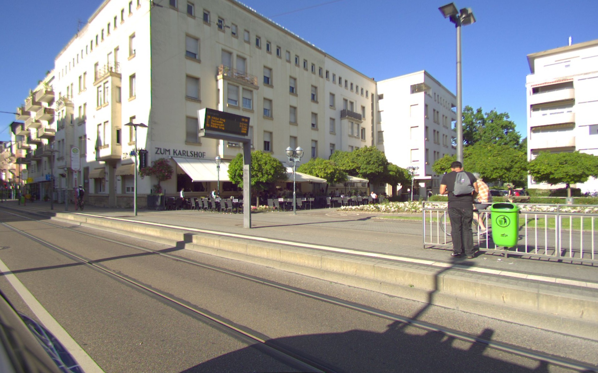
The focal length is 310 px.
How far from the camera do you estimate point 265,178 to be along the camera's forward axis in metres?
21.0

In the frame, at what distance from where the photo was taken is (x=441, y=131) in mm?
51819

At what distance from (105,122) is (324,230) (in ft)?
81.7

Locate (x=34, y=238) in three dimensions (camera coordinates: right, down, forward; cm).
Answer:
(-869, 173, 1037)

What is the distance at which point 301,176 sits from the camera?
84.0 feet

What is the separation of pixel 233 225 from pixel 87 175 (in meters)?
29.7

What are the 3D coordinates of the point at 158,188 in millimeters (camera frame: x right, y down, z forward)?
(-9944, 203, 22842)

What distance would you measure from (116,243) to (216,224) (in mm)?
3371

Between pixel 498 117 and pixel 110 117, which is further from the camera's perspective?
pixel 498 117

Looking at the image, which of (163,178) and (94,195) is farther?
(94,195)

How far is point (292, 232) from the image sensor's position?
358 inches

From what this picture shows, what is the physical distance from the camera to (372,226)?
11.6 metres

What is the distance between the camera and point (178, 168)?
24.1 metres

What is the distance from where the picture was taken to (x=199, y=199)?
939 inches

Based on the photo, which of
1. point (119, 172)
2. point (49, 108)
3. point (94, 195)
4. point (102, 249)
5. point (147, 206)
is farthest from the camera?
point (49, 108)

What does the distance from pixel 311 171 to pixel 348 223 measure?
50.9ft

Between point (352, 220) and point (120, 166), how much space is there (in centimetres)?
2143

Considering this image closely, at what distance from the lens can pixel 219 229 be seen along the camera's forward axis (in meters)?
9.67

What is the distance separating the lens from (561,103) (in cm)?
3825

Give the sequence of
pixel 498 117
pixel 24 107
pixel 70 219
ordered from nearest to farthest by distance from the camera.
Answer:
1. pixel 70 219
2. pixel 24 107
3. pixel 498 117

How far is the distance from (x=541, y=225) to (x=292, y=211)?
57.2 ft

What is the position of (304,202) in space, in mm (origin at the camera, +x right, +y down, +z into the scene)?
(743, 1211, 22980)

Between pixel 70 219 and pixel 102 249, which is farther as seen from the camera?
pixel 70 219
